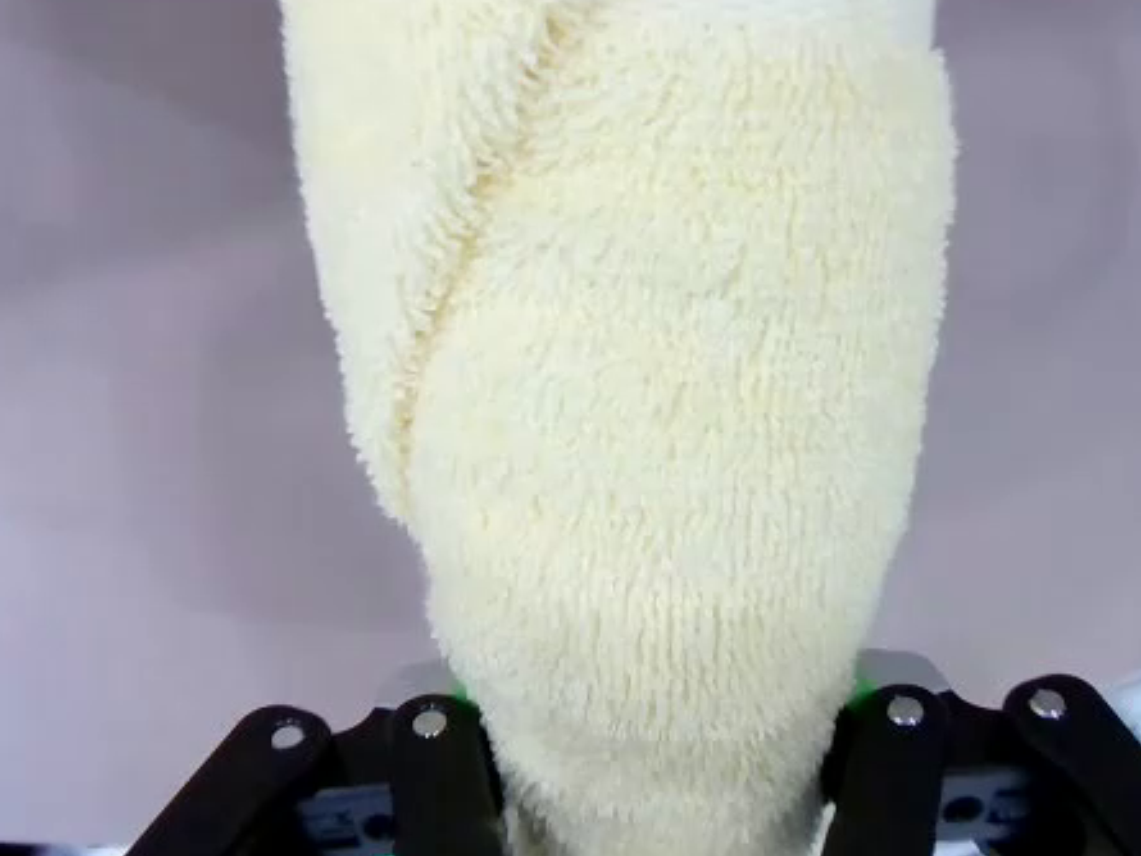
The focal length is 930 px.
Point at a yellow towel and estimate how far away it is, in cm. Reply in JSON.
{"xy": [626, 144], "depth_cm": 7.6}
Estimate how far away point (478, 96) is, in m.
0.075
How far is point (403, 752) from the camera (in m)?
0.094
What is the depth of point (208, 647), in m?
0.273
